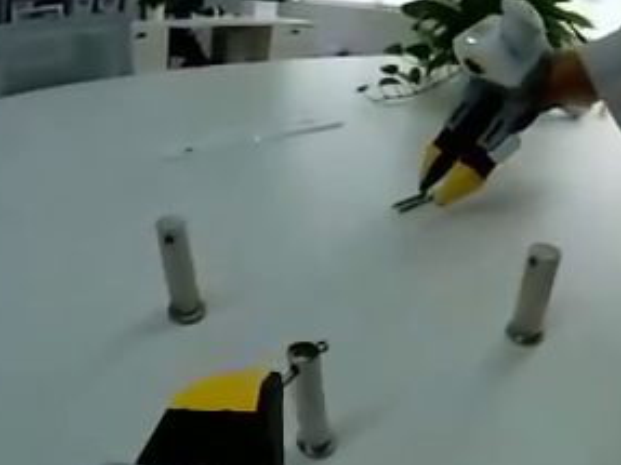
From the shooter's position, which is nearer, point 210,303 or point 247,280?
point 210,303

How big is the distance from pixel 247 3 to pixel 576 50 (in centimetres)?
394.0

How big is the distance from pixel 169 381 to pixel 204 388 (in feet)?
0.54

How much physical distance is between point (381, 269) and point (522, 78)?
0.21 m

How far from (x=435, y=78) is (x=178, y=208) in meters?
0.66

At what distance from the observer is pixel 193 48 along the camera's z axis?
4.04 metres

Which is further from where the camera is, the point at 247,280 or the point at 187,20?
the point at 187,20

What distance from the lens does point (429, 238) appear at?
0.38 meters

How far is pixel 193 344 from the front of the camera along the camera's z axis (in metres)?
0.27

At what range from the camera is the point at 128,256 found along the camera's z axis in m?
0.35

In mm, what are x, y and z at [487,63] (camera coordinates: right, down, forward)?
(147, -146, 350)

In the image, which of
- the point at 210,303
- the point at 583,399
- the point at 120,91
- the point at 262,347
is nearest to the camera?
the point at 583,399

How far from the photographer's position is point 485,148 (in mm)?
389

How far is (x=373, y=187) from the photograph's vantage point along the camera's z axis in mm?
482

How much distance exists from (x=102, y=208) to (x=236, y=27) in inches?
139.75

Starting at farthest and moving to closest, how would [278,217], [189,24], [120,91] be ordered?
[189,24]
[120,91]
[278,217]

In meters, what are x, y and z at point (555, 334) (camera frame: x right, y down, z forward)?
(0.156, 0.072, 0.266)

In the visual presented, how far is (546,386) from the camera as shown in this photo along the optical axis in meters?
0.23

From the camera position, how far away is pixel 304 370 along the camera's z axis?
177 mm

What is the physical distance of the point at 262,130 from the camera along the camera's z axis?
2.147ft

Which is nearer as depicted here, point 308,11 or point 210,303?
point 210,303

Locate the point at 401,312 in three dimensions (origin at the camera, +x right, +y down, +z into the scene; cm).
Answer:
(5.8, 5.3, 29.7)

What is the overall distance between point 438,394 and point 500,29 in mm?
299
